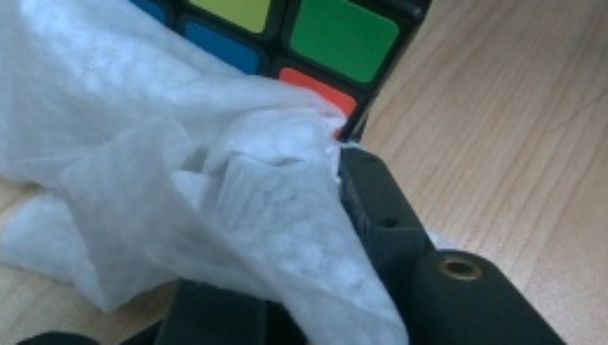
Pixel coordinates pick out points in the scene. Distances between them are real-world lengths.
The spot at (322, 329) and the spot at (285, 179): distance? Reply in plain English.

It comes to 0.022 m.

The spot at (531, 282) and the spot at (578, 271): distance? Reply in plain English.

It comes to 0.013 m.

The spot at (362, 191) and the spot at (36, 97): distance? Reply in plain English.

It comes to 0.056 m.

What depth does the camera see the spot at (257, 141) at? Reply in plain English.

0.077 m or so.

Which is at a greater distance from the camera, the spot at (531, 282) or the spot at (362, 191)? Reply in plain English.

The spot at (531, 282) is the more distant one.

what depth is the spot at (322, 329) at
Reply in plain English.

The depth is 0.062 m.

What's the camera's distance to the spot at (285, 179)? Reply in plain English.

Roughly 0.073 m from the viewpoint.

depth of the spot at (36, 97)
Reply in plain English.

Depth: 0.081 m.

